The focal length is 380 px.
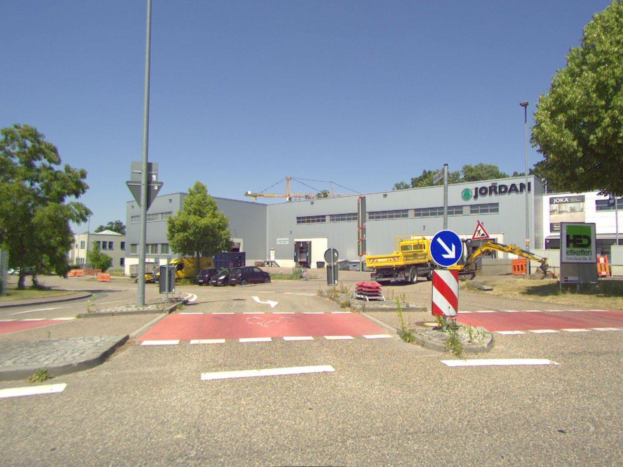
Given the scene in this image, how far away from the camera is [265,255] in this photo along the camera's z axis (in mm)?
71966

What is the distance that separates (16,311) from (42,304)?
2173 millimetres

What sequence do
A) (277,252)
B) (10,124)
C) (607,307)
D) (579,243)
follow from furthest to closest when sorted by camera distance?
(277,252) > (10,124) > (579,243) > (607,307)

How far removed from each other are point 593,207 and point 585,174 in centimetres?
3887

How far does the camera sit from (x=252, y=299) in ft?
35.6

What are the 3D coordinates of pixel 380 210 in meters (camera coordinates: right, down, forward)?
(10.21, -3.28, 56.66)

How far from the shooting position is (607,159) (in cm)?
1274

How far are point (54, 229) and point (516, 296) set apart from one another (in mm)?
24994

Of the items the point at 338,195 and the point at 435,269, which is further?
the point at 338,195

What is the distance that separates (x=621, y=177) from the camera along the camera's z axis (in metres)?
13.7

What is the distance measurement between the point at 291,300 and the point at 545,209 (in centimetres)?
4679

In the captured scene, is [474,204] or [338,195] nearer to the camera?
[474,204]

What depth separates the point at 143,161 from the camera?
29.2ft

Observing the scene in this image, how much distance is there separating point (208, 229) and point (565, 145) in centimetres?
3002

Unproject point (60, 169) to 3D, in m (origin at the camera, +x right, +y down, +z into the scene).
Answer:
(-14.64, -3.61, 22.47)

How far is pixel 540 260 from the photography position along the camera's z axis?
19.9 meters

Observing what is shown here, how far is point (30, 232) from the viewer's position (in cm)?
2099

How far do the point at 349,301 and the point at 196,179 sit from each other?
99.4 ft

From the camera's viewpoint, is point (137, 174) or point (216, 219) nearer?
point (137, 174)

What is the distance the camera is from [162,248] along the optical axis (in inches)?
2447

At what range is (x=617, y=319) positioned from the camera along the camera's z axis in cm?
813

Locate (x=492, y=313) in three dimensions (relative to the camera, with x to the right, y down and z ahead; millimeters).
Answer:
(4359, 1841, 9177)

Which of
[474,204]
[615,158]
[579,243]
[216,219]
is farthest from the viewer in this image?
[474,204]
